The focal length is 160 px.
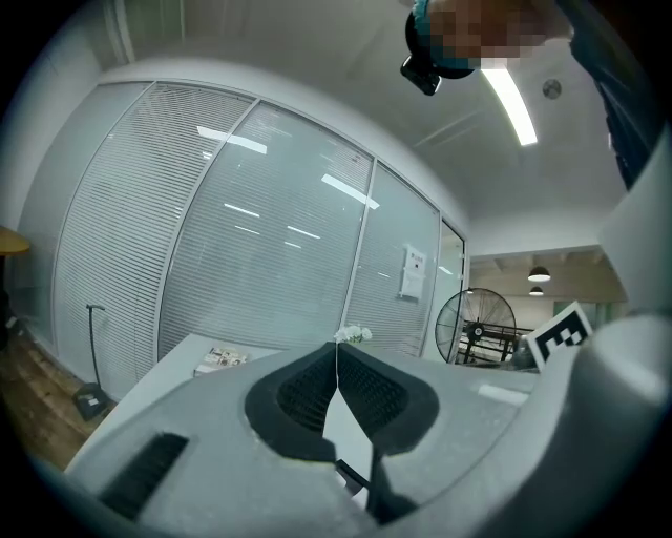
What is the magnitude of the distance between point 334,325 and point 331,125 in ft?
5.158

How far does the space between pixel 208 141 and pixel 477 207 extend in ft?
11.987

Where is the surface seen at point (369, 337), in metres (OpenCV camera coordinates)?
(0.147, 0.318, 0.668)

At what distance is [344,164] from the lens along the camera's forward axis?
110.4 centimetres

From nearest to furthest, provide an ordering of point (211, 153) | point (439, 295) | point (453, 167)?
point (211, 153) < point (439, 295) < point (453, 167)

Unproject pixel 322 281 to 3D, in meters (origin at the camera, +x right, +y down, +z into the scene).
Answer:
(-0.084, 0.089, 0.993)

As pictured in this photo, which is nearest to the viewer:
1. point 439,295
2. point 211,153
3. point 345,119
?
point 211,153

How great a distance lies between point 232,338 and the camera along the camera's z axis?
73.8 cm

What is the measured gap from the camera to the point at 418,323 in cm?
143.4

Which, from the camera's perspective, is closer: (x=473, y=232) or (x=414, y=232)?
(x=414, y=232)

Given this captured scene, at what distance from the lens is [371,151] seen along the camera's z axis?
4.001ft

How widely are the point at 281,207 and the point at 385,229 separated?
32.37 inches

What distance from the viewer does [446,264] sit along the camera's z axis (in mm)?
1800

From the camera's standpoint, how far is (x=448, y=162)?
194.0 cm

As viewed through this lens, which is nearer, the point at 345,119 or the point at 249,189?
the point at 249,189

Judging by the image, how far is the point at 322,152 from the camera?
1.022 m

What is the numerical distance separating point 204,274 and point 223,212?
13.77 inches

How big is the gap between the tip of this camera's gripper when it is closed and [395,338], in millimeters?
1400

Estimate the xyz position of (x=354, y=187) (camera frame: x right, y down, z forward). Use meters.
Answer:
(0.139, -0.606, 1.130)

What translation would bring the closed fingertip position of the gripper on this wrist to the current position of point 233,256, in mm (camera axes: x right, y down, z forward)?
(-559, -107, 656)

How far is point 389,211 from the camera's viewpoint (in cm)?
128.8

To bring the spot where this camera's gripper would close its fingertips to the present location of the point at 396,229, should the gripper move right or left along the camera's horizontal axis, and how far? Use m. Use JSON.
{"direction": "right", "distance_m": 0.517}

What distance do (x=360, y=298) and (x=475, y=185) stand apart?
10.594 ft

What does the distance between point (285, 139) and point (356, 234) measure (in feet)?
2.796

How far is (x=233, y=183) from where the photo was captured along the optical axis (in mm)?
760

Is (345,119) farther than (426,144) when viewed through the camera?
No

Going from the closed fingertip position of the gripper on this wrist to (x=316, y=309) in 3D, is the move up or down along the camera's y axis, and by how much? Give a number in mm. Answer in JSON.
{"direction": "down", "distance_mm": 212}
